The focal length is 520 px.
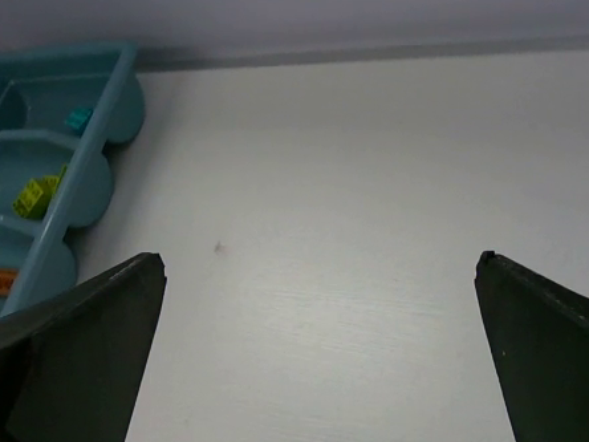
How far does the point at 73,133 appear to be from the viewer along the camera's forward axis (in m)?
0.761

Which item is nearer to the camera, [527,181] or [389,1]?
[527,181]

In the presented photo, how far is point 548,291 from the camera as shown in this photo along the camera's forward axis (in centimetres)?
10.8

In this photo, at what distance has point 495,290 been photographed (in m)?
0.132

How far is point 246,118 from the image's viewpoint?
0.654 m

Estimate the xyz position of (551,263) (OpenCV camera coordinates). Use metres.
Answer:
(0.221, 0.037, 0.441)

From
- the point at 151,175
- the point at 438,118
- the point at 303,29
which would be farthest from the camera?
the point at 151,175

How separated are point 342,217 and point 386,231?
0.166 ft

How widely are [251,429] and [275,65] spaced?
435 millimetres

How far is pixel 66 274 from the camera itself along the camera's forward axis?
2.027ft

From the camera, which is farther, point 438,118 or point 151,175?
point 151,175

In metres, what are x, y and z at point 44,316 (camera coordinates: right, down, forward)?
(-0.047, 0.018, 0.100)

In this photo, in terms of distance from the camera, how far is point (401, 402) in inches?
17.48

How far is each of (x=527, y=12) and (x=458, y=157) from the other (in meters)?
0.172

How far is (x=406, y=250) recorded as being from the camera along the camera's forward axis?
49.9 cm

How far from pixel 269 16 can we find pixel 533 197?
1.226ft

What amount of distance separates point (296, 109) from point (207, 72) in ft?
0.558

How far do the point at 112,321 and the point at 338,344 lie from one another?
38.6cm

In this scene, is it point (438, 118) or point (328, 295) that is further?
point (438, 118)

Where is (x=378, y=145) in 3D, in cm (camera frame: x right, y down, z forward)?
(9.2, -8.2, 56.1)

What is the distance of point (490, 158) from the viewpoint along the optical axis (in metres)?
0.503

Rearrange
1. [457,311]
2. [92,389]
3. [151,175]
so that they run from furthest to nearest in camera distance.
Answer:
1. [151,175]
2. [457,311]
3. [92,389]

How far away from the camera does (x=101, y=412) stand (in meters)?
0.114
